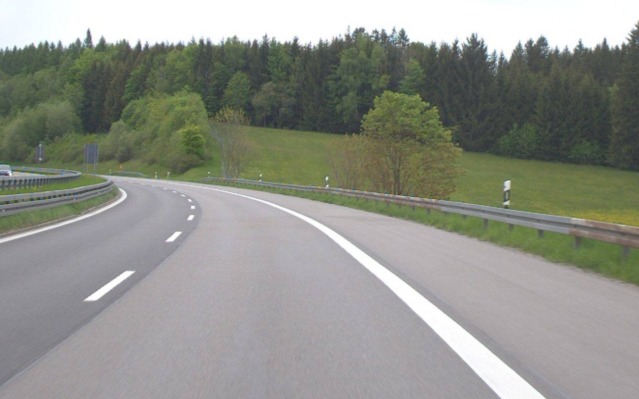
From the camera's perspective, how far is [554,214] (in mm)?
33220

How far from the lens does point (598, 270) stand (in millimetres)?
25949

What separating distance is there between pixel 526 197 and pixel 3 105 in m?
18.5

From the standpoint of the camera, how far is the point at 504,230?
3849 centimetres

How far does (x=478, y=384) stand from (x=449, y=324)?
4.72 m

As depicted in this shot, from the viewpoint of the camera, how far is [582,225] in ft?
100

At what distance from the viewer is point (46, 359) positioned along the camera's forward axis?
13.7 m

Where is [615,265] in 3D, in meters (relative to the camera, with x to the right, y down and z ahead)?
(4.62, 1.02, 26.35)

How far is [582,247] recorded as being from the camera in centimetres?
2976

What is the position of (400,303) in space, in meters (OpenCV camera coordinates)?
(0.94, 1.20, 19.55)

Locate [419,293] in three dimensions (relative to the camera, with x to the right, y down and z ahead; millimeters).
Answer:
(1237, 1159, 20906)

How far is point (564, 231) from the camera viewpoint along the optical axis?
1360 inches

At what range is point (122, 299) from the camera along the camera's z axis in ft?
64.8

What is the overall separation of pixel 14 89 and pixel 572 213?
908 inches

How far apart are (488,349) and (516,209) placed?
79.7ft

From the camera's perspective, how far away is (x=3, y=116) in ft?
163

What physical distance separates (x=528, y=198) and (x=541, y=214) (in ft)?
9.36
